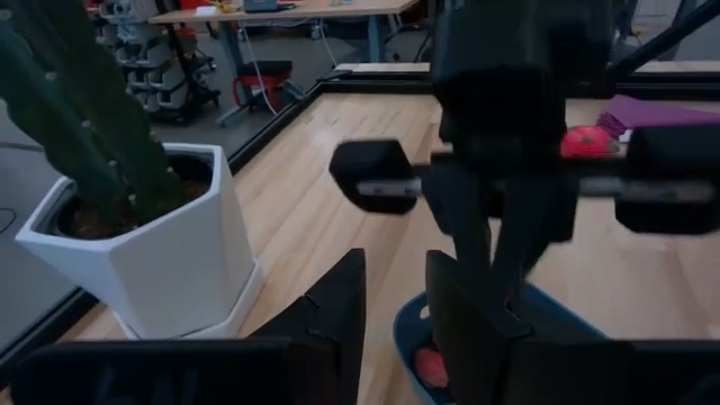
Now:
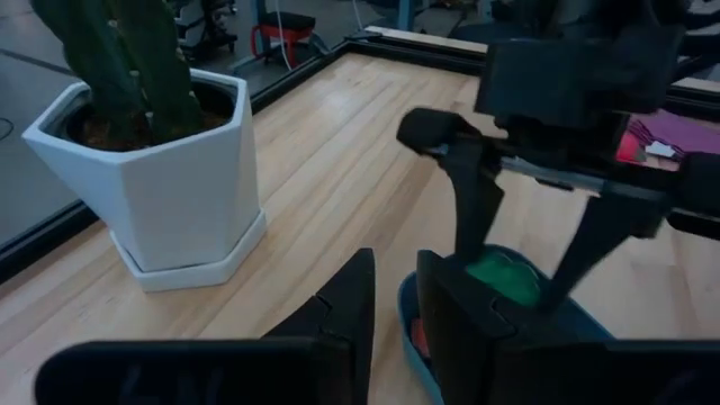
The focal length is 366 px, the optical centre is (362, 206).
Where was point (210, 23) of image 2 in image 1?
[193, 83]
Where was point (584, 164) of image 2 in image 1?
moved
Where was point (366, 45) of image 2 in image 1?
[338, 83]
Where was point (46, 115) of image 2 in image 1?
[37, 214]
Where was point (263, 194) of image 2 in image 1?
[257, 246]
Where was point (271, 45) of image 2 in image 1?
[253, 93]
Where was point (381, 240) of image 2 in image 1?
[377, 275]
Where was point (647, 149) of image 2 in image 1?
[620, 138]
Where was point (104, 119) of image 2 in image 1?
[92, 207]
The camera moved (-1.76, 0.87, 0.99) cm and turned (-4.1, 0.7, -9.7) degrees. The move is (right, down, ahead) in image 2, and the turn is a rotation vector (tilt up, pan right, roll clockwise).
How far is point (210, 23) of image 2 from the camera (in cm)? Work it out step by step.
In image 1: (193, 83)
Lens distortion: small
With the camera's turn undone = (193, 83) rotated by (4.1, -0.7, 9.7) degrees = (209, 24)
Parallax in x = 209 - 210 = -1 px, too small to triangulate
Depth by eye ≈ 277.6 cm
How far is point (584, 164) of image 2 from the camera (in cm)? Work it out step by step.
In image 1: it moved, so can't triangulate
Depth by eye ≈ 19.0 cm
